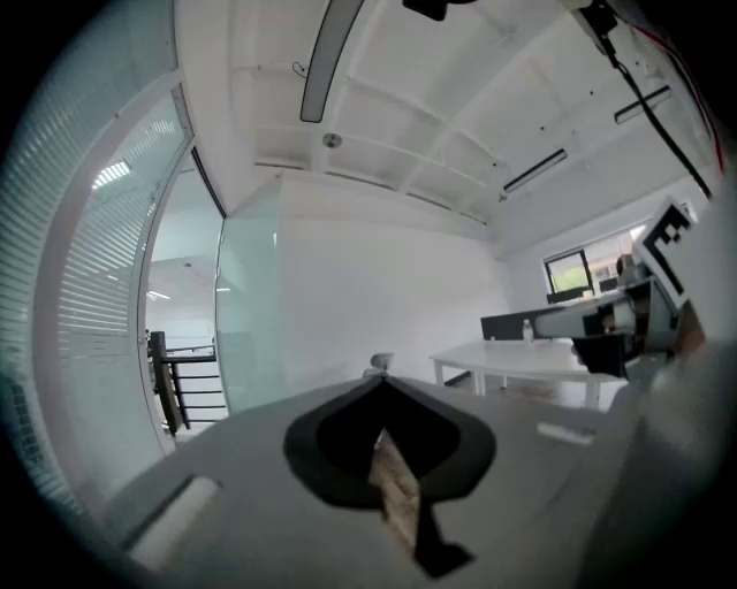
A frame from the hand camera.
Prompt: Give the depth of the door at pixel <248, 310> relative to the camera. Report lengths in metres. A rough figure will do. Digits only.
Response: 1.3

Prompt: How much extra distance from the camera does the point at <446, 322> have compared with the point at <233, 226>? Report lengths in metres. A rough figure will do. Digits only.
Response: 1.1

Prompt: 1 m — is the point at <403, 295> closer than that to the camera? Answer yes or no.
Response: no

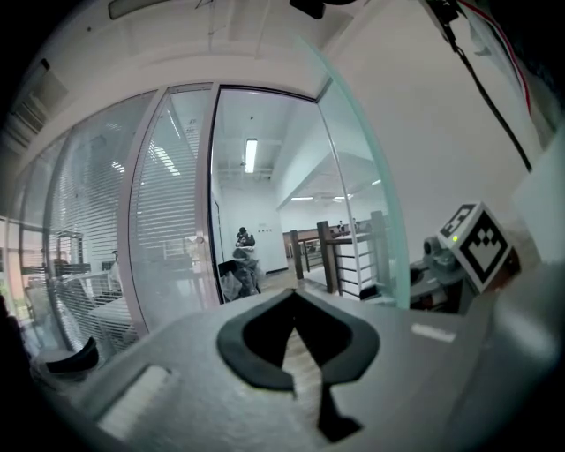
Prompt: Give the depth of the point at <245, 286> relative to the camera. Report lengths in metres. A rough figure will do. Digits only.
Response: 1.5

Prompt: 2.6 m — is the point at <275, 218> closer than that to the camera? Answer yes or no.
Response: no

